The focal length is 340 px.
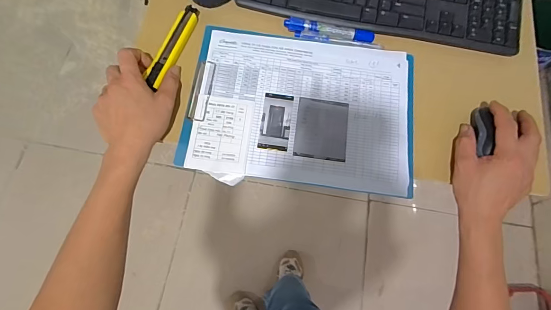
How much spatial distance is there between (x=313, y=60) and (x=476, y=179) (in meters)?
0.27

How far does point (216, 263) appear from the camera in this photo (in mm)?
1472

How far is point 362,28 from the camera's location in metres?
0.51

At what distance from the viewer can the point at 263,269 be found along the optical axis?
1.49 meters

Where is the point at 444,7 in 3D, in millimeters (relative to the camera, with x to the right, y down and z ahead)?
(258, -224, 513)

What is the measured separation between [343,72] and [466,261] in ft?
0.99

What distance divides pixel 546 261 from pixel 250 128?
5.402 ft

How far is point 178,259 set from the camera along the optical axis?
57.80 inches

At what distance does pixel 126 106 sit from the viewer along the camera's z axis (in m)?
0.42

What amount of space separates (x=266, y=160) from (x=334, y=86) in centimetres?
15.1

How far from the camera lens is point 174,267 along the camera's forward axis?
1456mm

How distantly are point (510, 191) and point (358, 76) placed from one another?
24.7cm

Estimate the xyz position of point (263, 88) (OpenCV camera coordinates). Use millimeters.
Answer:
(-17, -95, 484)

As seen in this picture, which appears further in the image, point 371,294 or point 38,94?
point 38,94

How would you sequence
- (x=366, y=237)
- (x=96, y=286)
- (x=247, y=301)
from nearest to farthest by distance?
(x=96, y=286) < (x=247, y=301) < (x=366, y=237)

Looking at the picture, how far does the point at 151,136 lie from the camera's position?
421 mm

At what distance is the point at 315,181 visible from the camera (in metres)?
0.45

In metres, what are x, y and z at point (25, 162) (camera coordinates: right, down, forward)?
(-1.197, 0.037, 1.606)

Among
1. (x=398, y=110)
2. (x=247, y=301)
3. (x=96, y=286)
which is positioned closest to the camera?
(x=96, y=286)

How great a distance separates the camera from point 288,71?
0.49m

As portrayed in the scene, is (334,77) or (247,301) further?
(247,301)

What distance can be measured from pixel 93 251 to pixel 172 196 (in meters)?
1.28

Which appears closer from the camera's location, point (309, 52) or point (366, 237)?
point (309, 52)
